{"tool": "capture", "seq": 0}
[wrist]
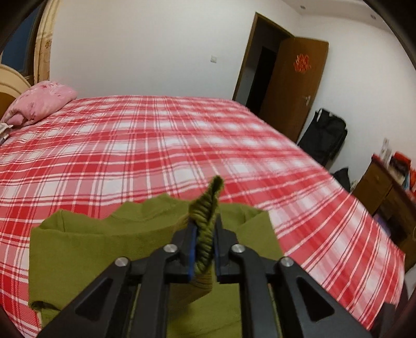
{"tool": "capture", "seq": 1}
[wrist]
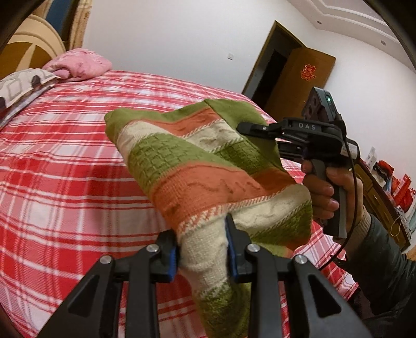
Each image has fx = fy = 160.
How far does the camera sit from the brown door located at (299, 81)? about 2.01 metres
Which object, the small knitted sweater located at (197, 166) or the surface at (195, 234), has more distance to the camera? the small knitted sweater located at (197, 166)
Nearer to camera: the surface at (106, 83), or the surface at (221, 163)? the surface at (221, 163)
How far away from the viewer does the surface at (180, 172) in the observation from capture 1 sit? about 0.11 metres
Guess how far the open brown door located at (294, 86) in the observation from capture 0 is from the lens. about 1.86 metres
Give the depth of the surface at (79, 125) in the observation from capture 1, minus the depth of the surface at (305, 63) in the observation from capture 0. -1.23 metres
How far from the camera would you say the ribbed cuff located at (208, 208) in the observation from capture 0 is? about 0.11 metres
